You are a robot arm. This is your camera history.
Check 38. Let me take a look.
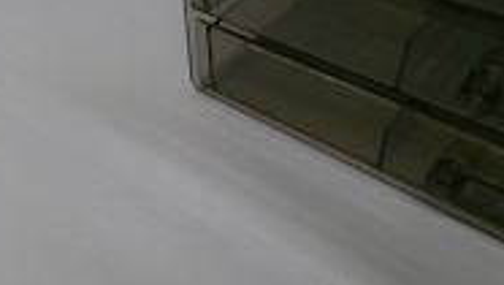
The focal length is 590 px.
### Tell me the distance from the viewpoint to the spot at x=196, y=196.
about 0.200 metres

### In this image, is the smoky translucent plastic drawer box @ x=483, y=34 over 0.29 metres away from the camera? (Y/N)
N

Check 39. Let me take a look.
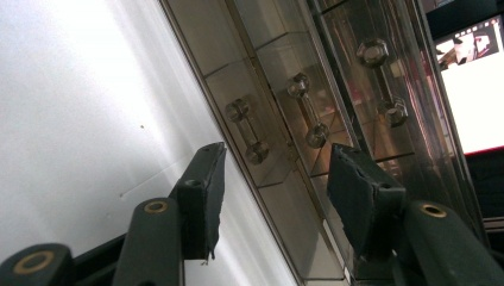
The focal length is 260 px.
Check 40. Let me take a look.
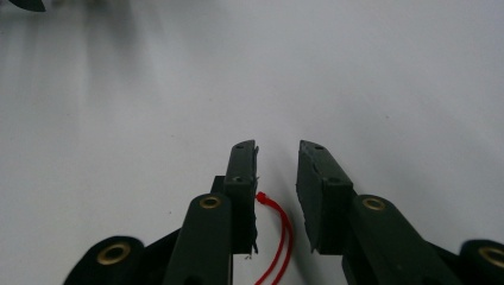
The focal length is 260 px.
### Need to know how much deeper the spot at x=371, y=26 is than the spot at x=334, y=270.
about 0.068 metres

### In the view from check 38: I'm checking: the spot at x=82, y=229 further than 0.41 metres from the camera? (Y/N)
N

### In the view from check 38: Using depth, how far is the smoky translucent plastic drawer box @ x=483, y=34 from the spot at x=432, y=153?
about 0.042 metres

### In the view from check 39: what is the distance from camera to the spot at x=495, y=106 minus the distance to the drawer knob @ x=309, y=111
about 1.066 metres

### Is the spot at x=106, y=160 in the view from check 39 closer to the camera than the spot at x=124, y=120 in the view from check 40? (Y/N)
Y

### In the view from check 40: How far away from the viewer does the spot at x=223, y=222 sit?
about 0.061 metres

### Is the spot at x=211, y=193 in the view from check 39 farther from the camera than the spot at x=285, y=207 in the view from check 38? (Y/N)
N

